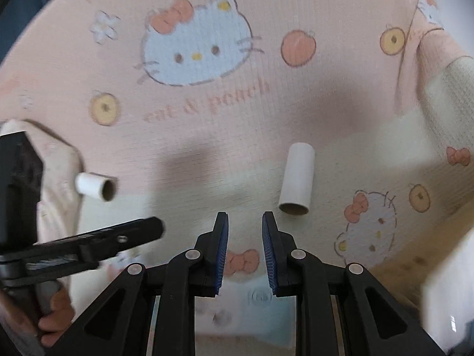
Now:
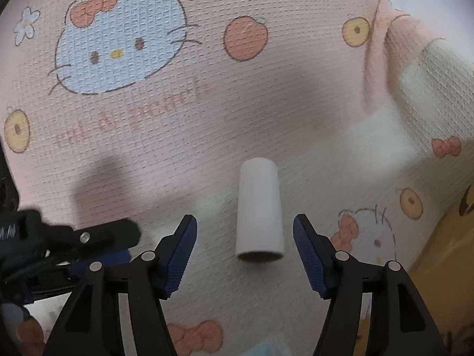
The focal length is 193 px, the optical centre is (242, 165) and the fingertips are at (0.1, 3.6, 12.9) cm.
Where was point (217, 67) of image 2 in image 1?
[276, 71]
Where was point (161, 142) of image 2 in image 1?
[232, 124]
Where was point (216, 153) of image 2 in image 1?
[272, 135]
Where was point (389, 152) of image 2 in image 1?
[409, 151]
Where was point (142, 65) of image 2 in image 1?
[218, 66]
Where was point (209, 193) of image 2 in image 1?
[265, 163]
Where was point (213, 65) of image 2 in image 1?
[272, 69]
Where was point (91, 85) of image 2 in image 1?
[176, 79]
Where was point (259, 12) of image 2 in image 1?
[308, 26]
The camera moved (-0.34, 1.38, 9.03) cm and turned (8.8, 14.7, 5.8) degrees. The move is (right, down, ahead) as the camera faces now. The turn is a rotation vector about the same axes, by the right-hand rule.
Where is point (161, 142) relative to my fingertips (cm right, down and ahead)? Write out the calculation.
In image 1: (232, 124)
Lens distortion: too large to triangulate
Depth ~ 22.5 cm
Right of the camera ~ -10.1 cm
Down from the camera ~ -2.8 cm
Offset = (right, down, depth) - fingertips = (-10.1, -2.8, 22.5) - (0.1, 3.6, 12.9) = (-10.2, -6.4, 9.6) cm
If I closed now, would that point be between the fingertips? no
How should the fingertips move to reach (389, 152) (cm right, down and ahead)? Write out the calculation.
In image 1: (409, 151)
Lens distortion: too large to triangulate
Depth ~ 24.6 cm
Right of the camera ~ 23.8 cm
Down from the camera ~ -2.0 cm
Offset = (right, down, depth) - fingertips = (23.8, -2.0, 24.6) - (0.1, 3.6, 12.9) = (23.7, -5.6, 11.7) cm
If I closed now, would that point be between the fingertips? no
